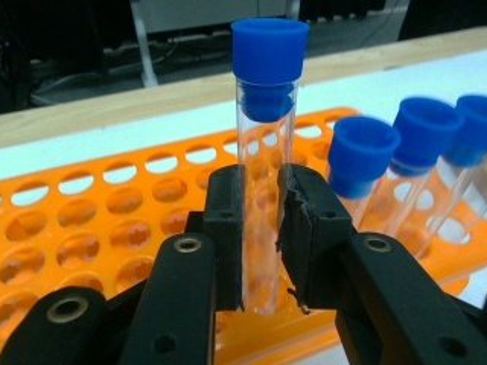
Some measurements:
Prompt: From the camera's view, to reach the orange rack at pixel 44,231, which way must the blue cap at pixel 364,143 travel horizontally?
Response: left

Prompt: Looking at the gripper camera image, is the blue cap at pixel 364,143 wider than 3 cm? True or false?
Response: false

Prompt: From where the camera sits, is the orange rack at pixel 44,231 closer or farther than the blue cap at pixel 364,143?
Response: farther

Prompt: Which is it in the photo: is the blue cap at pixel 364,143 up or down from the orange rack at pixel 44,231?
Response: up

